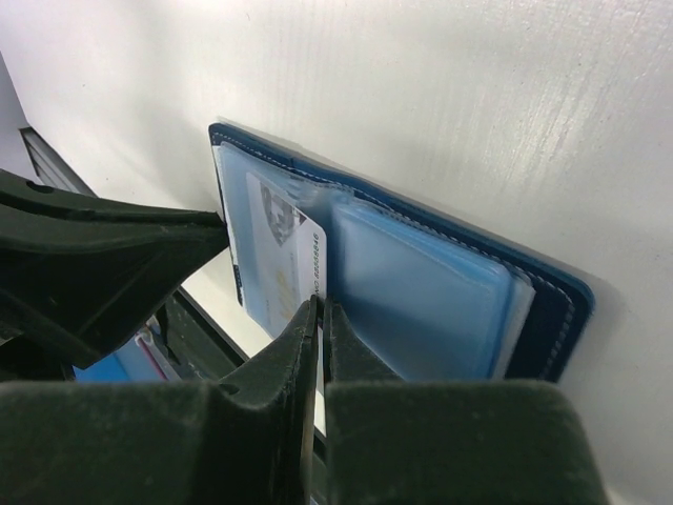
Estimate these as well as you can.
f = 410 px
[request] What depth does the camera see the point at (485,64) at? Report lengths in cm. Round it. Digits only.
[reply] 9
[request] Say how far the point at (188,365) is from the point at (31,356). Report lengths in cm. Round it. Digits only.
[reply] 22
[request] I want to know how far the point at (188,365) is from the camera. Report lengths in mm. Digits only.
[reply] 381
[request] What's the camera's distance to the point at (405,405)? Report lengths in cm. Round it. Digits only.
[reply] 3
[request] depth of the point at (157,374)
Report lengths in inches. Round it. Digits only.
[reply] 19
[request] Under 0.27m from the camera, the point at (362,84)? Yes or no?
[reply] Yes.
